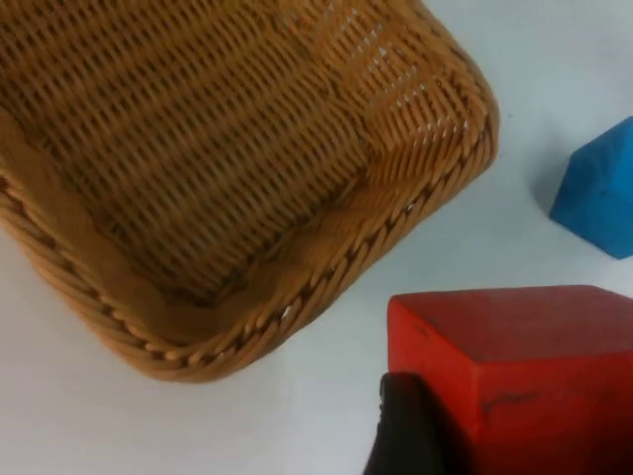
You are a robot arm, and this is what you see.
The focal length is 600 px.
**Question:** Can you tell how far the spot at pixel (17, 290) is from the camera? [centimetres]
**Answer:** about 25.7 cm

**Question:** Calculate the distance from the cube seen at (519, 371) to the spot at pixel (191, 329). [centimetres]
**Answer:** about 16.2 cm

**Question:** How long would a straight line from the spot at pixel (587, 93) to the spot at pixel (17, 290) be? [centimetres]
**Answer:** about 33.4 cm

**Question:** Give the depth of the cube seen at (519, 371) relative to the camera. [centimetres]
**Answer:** about 8.8 cm

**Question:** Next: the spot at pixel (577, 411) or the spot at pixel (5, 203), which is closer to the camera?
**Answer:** the spot at pixel (577, 411)

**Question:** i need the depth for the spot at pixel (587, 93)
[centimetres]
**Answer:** about 37.6 cm

